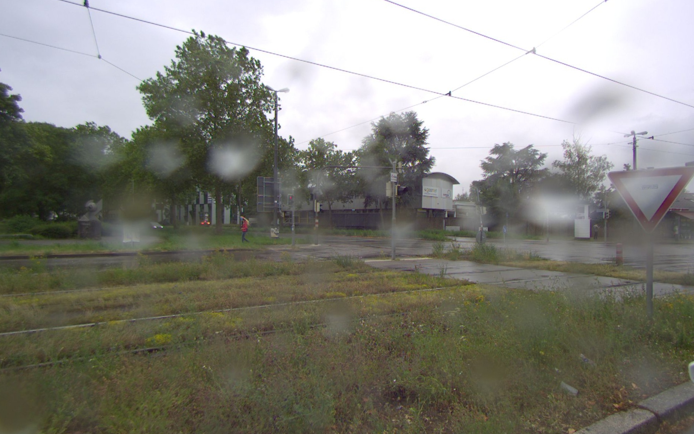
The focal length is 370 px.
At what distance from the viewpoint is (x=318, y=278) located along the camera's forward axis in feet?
29.2

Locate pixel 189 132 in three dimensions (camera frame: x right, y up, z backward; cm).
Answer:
(-1517, 786, -3580)

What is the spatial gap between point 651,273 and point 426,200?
49.4 m

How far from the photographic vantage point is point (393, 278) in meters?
8.91

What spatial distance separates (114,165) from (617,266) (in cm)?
5448

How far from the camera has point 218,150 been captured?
121 ft

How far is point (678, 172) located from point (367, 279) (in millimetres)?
5546

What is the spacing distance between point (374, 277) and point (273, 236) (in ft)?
68.4

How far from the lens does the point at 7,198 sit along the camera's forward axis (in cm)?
4183

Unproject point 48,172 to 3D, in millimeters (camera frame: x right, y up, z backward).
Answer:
(-33775, 4775, -42048)

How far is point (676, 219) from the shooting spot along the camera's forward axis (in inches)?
1963

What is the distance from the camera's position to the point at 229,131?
3188 centimetres

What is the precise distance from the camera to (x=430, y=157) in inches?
2227

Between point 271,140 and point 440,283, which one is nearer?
point 440,283

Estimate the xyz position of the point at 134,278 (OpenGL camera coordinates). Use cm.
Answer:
(-497, -139, -869)

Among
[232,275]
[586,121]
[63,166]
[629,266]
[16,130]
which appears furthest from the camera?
[63,166]

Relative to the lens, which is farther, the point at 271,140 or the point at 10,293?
the point at 271,140

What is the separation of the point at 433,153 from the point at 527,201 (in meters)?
29.3

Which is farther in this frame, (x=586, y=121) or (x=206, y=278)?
(x=206, y=278)

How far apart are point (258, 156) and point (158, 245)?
1736 centimetres

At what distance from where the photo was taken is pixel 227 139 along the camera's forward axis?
112 feet

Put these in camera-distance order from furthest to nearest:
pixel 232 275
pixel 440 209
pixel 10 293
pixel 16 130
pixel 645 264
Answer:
pixel 440 209
pixel 16 130
pixel 645 264
pixel 232 275
pixel 10 293

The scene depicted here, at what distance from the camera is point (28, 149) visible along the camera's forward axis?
23963mm
